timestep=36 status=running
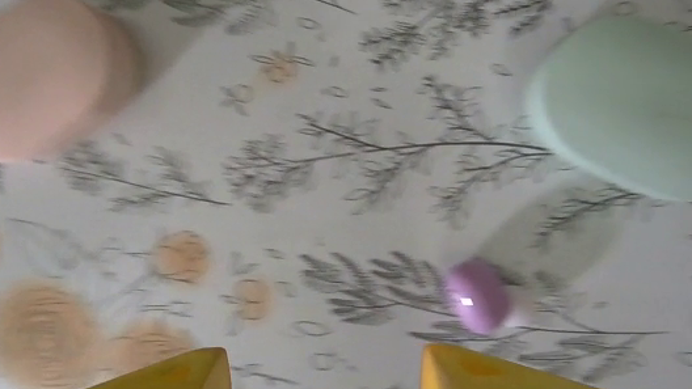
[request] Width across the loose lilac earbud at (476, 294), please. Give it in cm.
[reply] about 1.7 cm
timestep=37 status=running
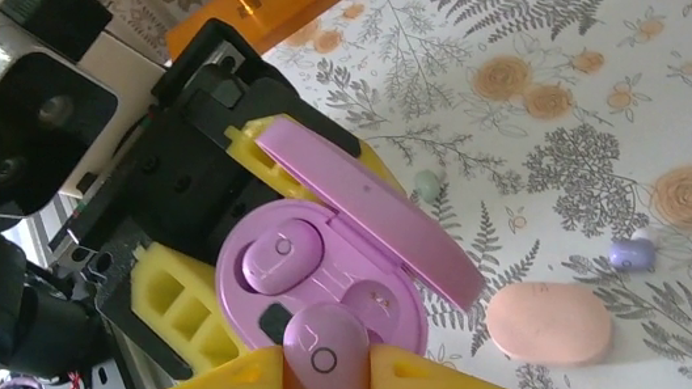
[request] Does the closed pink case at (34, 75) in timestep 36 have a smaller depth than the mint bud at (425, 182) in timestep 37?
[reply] yes
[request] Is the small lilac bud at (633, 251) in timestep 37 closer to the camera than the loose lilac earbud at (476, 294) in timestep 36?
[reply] no
